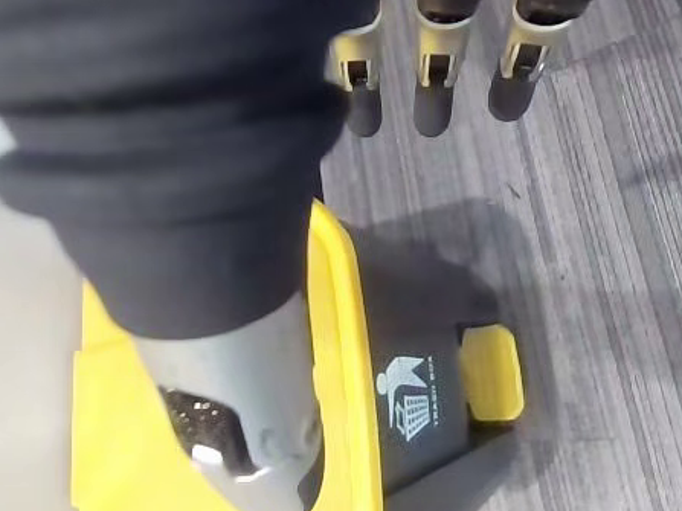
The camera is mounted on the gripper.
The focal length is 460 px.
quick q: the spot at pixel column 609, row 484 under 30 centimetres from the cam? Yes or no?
no
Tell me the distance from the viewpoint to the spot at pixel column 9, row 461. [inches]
I'd estimate 17.5 inches.
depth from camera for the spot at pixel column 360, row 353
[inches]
Depth: 10.9 inches.
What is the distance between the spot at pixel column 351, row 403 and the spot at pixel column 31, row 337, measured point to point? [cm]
Somewhere around 38.6 centimetres.
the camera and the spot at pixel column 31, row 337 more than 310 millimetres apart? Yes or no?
yes
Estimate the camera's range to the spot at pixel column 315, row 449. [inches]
Somewhere near 3.0 inches.
